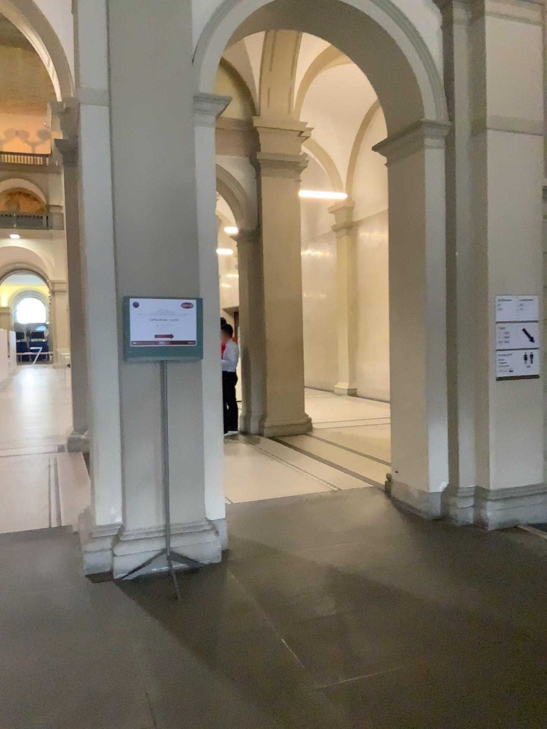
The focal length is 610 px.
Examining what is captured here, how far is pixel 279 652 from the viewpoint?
2.96m

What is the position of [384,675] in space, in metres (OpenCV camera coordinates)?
(0.50, 1.43, 2.74)

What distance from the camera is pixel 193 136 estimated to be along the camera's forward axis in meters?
4.18

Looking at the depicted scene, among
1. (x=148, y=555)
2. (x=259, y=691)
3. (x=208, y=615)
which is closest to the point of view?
(x=259, y=691)

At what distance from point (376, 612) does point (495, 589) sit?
2.59ft

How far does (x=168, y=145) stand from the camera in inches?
160

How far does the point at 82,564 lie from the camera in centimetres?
404

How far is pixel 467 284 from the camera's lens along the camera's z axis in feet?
16.0

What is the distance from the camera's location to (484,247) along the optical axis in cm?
478

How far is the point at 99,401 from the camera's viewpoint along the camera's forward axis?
13.8 ft

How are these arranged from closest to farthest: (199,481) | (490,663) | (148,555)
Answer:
(490,663) → (148,555) → (199,481)

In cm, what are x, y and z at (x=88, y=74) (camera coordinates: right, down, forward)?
(-123, -189, 408)

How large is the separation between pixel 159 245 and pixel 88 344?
0.87m

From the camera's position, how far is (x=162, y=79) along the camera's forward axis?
4020mm

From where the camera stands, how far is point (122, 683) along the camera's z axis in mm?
2721

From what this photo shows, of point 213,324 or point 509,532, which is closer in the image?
point 213,324

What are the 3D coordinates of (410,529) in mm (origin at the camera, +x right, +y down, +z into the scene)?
(1051, 1320, 4652)

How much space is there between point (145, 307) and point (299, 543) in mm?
2016

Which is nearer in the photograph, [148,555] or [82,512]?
[148,555]

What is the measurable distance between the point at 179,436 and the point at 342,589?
145 cm

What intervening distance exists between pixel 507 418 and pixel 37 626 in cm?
365

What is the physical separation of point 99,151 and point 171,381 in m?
1.63
